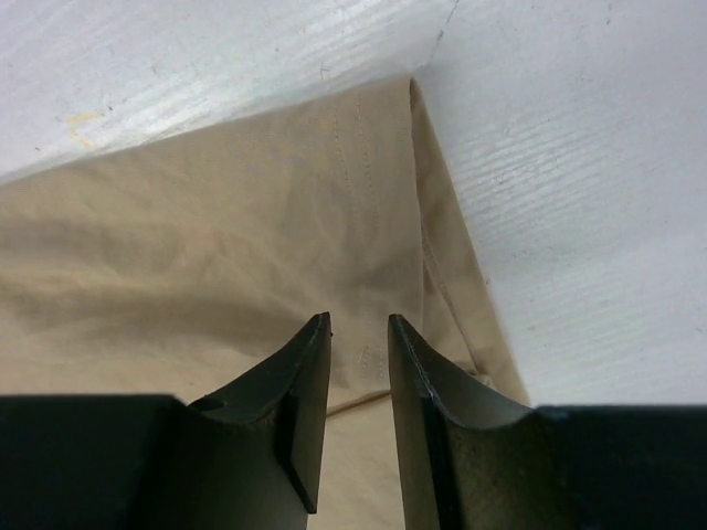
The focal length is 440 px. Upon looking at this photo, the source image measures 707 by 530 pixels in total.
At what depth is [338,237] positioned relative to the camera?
0.534 feet

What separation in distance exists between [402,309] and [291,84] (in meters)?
0.092

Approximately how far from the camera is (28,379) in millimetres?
213

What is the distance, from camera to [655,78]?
129mm

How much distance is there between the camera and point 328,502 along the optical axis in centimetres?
22.8

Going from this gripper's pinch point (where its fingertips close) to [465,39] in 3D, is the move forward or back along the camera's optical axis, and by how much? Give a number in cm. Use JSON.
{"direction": "back", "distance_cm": 2.0}

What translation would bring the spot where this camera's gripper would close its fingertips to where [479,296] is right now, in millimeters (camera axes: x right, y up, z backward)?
(47, 8, -18)

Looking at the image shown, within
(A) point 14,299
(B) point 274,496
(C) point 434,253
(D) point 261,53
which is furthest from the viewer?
(A) point 14,299

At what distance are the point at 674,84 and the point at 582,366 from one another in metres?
0.107

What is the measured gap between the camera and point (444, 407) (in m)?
0.070

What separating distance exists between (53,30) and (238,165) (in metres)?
0.071

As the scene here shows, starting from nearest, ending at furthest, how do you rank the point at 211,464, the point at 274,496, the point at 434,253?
the point at 211,464 → the point at 274,496 → the point at 434,253

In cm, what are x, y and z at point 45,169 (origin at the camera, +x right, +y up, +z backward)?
(-12.0, 3.9, -16.2)

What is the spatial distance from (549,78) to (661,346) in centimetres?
11.4

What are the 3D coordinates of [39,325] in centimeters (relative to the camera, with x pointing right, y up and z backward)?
(-14.6, -2.4, -19.4)

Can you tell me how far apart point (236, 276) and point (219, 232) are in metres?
0.019

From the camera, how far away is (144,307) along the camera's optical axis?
0.605 ft

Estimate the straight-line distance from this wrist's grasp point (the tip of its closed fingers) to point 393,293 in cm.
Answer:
2.8

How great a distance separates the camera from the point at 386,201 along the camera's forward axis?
0.507 feet

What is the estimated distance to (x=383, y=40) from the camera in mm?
132

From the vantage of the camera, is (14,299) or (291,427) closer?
(291,427)

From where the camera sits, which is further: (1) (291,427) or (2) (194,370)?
(2) (194,370)

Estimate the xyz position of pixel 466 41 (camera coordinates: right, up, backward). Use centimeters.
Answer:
(3.1, 7.0, -13.0)

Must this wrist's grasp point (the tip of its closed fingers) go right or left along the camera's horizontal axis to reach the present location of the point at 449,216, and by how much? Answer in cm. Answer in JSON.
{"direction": "right", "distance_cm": 3.2}

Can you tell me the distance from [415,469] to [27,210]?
0.180 metres

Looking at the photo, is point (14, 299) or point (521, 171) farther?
point (14, 299)

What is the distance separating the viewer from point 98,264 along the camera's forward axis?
0.178 metres
